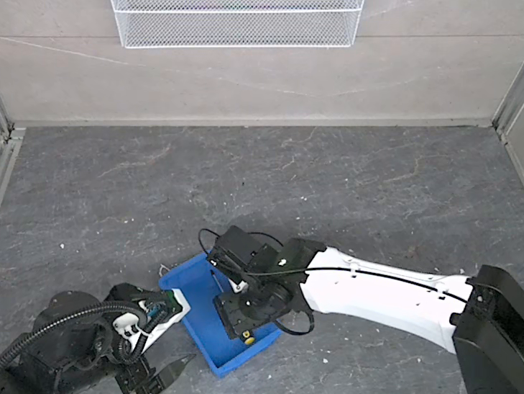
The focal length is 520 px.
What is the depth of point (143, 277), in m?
0.986
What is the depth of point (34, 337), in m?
0.477
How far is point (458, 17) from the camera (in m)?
1.061
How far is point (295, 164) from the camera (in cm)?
116.5
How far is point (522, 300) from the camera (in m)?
0.505
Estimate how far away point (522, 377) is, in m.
0.475
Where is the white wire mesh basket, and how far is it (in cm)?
(305, 6), 95.9 cm
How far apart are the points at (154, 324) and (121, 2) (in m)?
0.571
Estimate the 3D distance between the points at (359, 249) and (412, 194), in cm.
18.9
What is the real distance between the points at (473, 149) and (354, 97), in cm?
29.5
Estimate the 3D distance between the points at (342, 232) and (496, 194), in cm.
35.5
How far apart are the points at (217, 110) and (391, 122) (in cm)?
41.9
